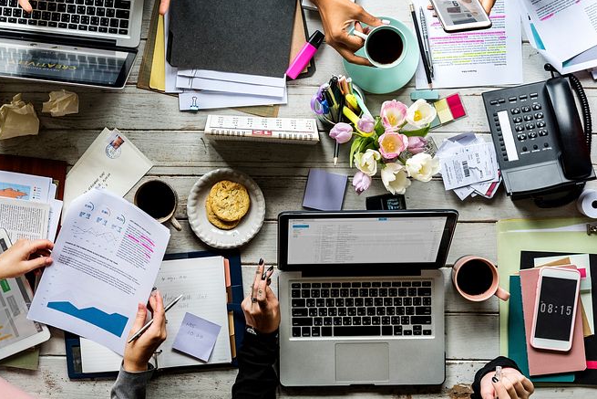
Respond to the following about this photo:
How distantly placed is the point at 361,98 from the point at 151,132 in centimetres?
50

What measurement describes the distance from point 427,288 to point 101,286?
75 cm

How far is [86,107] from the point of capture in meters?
1.39

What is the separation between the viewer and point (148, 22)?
139 centimetres

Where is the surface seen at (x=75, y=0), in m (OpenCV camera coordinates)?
(-0.51, -0.46, 1.33)

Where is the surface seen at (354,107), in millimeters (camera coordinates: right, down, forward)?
(124, -209, 1377)

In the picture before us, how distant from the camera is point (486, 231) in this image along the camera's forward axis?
148 centimetres

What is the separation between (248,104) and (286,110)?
92mm

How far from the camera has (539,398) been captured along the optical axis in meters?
1.50

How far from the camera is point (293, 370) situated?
56.1 inches

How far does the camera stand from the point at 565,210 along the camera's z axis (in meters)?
1.49

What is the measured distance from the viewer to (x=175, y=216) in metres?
1.41

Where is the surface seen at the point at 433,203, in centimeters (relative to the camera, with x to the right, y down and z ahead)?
(32, 1, 147)

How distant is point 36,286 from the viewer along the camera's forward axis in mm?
1397

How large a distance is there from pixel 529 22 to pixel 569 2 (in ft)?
0.34

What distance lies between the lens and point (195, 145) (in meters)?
1.41

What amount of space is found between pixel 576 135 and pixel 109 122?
3.45 feet

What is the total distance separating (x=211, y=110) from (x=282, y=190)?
0.83ft
